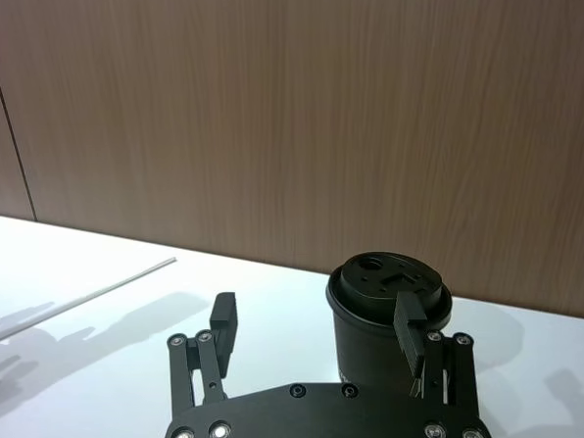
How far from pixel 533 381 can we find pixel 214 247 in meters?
0.391

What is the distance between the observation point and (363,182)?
16.97 inches

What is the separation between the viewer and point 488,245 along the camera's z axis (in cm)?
41.3

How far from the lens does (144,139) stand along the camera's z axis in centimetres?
50.2

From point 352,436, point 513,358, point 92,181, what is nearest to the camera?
point 352,436

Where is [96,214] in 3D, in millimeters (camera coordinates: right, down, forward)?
(-297, -7, 582)

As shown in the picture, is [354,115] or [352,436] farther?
[354,115]

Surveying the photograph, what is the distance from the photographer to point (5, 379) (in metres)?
0.329

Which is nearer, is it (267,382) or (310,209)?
(267,382)

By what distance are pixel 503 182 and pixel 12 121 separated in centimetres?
65.5

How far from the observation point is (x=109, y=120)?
506 mm

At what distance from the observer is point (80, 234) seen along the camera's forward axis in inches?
23.18

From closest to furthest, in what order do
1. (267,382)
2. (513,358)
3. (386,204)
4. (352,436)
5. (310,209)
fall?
1. (352,436)
2. (267,382)
3. (513,358)
4. (386,204)
5. (310,209)

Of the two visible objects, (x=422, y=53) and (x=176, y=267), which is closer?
(x=422, y=53)

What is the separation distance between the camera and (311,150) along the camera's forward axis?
0.436 metres

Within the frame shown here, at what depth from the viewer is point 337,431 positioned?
10.3 centimetres

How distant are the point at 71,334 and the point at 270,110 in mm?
313

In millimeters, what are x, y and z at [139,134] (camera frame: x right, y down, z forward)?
(-199, -110, 501)

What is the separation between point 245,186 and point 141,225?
188 millimetres

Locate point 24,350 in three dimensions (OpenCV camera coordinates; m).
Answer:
(-0.254, 0.125, 0.361)

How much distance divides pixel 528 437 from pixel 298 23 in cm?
41.3

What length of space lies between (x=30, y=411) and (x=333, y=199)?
0.343 meters

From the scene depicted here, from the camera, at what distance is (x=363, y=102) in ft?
1.303
